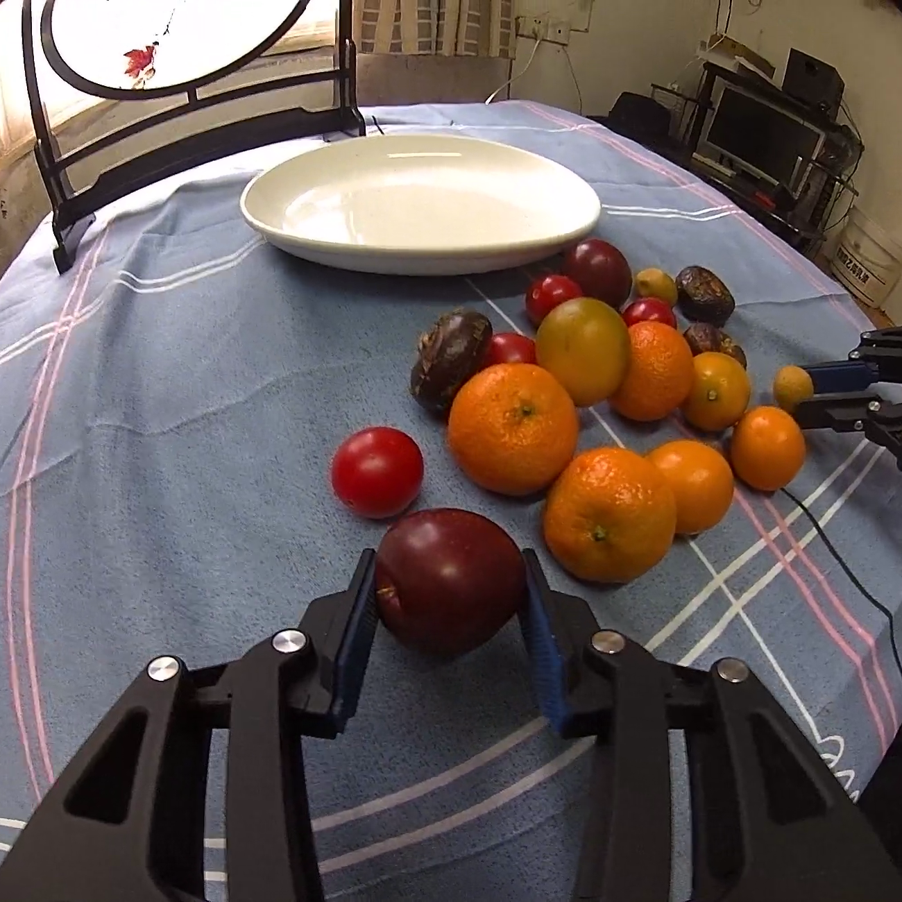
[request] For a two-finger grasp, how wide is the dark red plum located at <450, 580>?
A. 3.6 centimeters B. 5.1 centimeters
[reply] A.
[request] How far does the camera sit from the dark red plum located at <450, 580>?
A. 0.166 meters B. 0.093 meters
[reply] B.
